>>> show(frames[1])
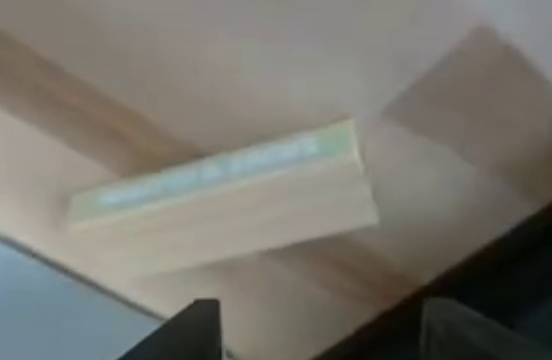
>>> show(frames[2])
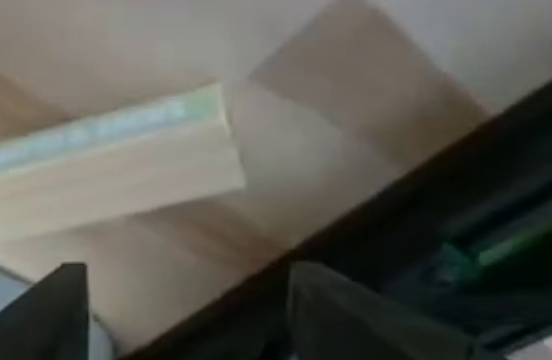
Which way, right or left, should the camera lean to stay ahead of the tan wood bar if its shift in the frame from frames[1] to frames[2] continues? left
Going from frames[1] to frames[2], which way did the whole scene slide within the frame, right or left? left
